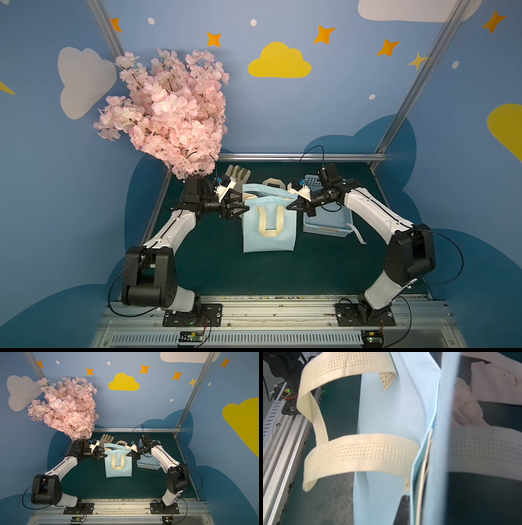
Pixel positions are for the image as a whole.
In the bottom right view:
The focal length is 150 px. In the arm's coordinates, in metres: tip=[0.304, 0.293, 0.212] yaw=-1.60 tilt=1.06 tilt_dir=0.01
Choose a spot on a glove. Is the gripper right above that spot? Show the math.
Glove: at (517, 386)
Spot straight below the gripper: (415, 522)
Offset right in the image ≈ 0.262 m
Offset up in the image ≈ 0.268 m
Image right, in the arm's axes = (cos(yaw), sin(yaw)) = (cos(-1.60), sin(-1.60)) = (-0.029, -1.000)
Image up, in the arm's axes = (-sin(yaw), cos(yaw)) = (1.000, -0.029)
Move = offset right · image right + offset up · image up = 0.262 · (-0.029, -1.000) + 0.268 · (1.000, -0.029) = (0.260, -0.270) m
Target = tip + move = (0.304, 0.293) + (0.260, -0.270) = (0.564, 0.023) m
Distance to move = √(0.260² + (-0.270)²) = 0.375 m
Lined up (within 0.02 m)? 0.375 ≥ 0.02, so no
